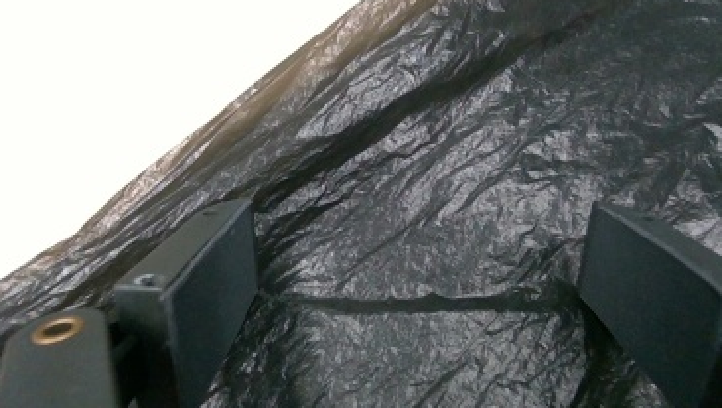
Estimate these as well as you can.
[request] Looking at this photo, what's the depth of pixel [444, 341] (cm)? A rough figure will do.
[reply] Approximately 10 centimetres.
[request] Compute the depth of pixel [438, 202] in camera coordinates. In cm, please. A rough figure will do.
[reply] 12 centimetres.
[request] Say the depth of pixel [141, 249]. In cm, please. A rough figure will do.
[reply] 10 centimetres.
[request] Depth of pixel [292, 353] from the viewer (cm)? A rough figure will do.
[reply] Approximately 10 centimetres.
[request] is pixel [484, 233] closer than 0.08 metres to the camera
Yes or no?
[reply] no
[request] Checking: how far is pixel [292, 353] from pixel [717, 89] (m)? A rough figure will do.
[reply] 0.16 metres
